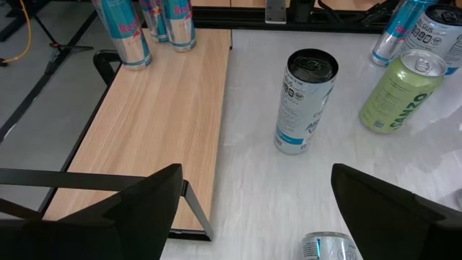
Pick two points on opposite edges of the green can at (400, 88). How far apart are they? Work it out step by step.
Physical size ≈ 6.4 cm
Edges: (384, 74), (419, 106)
Size in the image = √((419 − 384)² + (106 − 74)²) = 47 px
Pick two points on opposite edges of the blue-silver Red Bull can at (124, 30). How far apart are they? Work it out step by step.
Physical size ≈ 4.8 cm
Edges: (111, 37), (139, 23)
Size in the image = √((139 − 111)² + (37 − 23)²) = 31 px
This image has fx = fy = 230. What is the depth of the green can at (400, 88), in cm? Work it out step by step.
Depth = focal length × physical size / size in the image = 230 × 6.4 / 47 = 31.3 cm
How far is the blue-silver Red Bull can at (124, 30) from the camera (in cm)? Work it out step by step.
Depth = focal length × physical size / size in the image = 230 × 4.8 / 31 = 35.6 cm
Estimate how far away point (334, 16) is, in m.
0.550
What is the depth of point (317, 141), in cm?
37.8
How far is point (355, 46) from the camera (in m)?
0.519
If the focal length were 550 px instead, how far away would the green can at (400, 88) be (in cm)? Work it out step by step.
Depth = focal length × physical size / size in the image = 550 × 6.4 / 47 = 74.9 cm
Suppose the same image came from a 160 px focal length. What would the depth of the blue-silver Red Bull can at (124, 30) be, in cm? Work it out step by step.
Depth = focal length × physical size / size in the image = 160 × 4.8 / 31 = 24.8 cm
